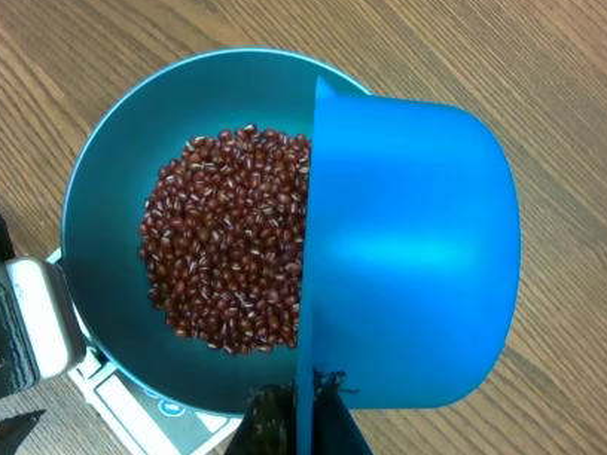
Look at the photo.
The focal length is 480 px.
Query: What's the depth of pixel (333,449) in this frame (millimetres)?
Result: 66
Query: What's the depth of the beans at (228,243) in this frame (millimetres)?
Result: 260
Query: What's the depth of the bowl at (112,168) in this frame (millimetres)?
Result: 237
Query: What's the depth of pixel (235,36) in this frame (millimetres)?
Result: 333
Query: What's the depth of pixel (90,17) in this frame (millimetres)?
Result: 331
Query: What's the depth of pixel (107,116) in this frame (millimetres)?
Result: 218
